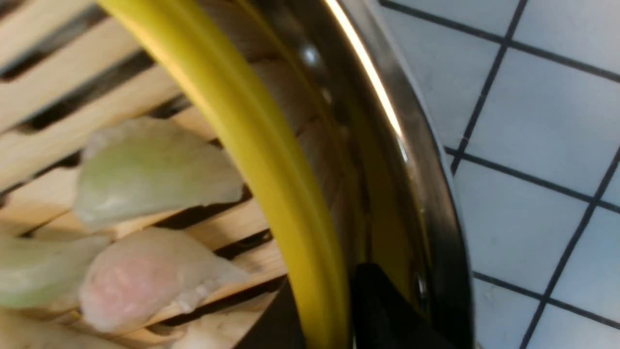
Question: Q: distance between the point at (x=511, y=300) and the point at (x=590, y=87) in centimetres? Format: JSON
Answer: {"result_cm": 7.3}

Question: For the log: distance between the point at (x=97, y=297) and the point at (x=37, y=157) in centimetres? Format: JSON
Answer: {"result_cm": 3.4}

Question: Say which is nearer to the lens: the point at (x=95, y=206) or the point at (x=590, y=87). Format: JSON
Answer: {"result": "point at (x=95, y=206)"}

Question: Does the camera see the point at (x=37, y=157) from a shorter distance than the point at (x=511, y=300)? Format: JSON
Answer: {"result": true}

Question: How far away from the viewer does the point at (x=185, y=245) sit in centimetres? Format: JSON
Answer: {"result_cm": 10.4}

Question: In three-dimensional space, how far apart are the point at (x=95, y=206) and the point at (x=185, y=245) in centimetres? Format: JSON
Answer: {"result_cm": 2.1}

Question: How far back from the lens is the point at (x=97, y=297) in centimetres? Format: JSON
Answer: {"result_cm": 10.2}

